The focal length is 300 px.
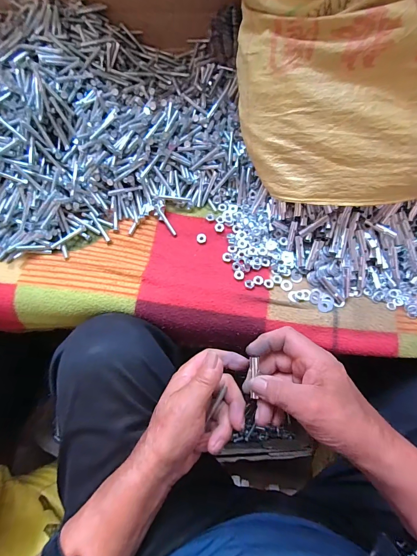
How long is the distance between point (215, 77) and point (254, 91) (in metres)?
0.149

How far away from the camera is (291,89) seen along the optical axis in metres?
0.343

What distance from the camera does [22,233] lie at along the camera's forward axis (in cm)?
44.2

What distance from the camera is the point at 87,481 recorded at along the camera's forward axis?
1.061 feet

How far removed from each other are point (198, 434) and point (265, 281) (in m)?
0.221

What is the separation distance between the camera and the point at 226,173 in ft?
1.537

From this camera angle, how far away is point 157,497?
11.74 inches

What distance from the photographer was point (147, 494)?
28.7 cm

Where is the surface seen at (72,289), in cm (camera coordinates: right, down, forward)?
(-19.3, 1.6, 42.5)

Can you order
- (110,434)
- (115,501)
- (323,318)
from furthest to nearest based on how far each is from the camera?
(323,318) → (110,434) → (115,501)

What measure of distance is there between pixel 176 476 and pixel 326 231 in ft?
1.139

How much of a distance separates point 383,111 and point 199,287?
30.6 centimetres

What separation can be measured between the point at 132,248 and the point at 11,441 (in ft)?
2.027

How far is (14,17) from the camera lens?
1.552 ft

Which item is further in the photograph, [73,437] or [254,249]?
[254,249]

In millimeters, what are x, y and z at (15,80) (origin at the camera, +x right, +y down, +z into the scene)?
(-284, -291, 430)

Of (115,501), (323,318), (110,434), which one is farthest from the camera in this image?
(323,318)

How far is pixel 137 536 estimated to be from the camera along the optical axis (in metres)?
0.290

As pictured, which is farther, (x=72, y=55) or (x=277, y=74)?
(x=72, y=55)

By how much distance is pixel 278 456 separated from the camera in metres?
0.618

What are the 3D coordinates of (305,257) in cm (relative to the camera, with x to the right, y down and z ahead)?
(13.9, -3.0, 43.3)

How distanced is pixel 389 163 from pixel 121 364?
39.3 cm
